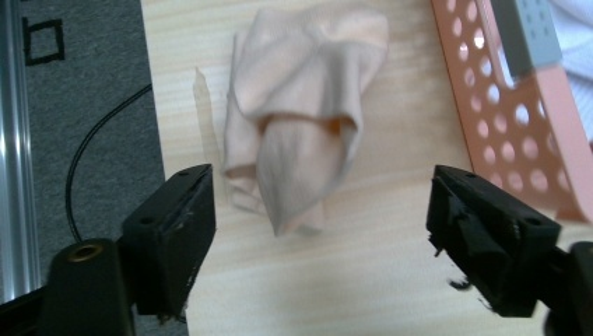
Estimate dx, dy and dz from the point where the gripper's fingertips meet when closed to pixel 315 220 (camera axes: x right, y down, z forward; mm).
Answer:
(2, 25, 73)

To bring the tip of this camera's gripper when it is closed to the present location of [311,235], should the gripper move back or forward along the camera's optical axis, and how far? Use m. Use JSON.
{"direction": "forward", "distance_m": 0.074}

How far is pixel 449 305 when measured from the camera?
185mm

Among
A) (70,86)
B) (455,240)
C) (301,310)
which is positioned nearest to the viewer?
(455,240)

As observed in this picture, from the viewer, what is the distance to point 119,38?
2.793ft

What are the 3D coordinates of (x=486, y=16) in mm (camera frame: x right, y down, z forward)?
(92, -74, 146)

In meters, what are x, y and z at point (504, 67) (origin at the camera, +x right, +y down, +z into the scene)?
(0.097, -0.047, 0.141)

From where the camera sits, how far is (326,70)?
162 millimetres

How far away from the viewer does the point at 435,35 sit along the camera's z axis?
0.196m

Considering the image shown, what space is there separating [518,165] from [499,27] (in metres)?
0.066

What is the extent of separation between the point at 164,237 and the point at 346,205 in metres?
0.138

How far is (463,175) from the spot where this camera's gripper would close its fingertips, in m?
0.047

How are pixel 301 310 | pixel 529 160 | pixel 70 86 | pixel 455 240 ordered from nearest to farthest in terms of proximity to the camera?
1. pixel 455 240
2. pixel 529 160
3. pixel 301 310
4. pixel 70 86

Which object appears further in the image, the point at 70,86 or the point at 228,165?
the point at 70,86

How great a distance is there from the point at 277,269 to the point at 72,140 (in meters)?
0.893

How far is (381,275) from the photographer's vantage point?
18.6 cm

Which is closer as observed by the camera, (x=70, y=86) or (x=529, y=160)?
(x=529, y=160)

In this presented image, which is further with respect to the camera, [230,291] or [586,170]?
[230,291]

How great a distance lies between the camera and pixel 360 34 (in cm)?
19.4

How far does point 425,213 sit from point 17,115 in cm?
106.8

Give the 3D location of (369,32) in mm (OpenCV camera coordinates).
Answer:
(48, -88, 197)

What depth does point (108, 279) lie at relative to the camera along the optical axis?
5.7 centimetres

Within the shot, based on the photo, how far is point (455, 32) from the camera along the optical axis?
0.575 feet

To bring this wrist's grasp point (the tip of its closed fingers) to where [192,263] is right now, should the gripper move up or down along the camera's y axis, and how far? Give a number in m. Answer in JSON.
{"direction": "down", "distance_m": 0.018}

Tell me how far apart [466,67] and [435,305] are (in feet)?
0.468

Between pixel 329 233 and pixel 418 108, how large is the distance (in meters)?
0.097

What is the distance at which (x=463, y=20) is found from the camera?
16.5cm
